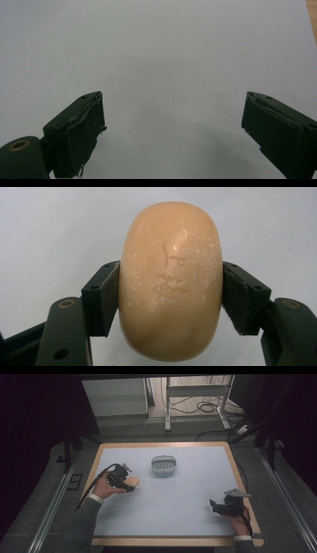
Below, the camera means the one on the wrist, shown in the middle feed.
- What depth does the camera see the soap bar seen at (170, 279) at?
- 7.8 centimeters
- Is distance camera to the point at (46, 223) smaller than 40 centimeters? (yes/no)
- Yes
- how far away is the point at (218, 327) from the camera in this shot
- 16.1 centimeters
